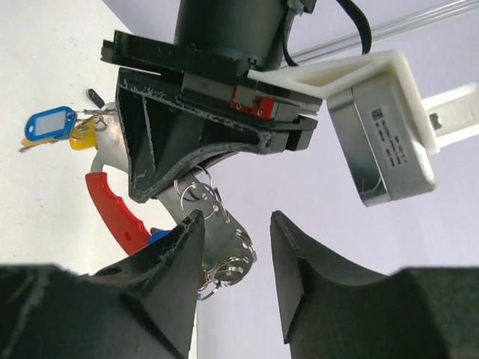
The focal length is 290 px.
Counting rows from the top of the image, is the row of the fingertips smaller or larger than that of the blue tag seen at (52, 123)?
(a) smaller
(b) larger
(b)
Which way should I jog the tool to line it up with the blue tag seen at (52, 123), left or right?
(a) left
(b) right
(a)
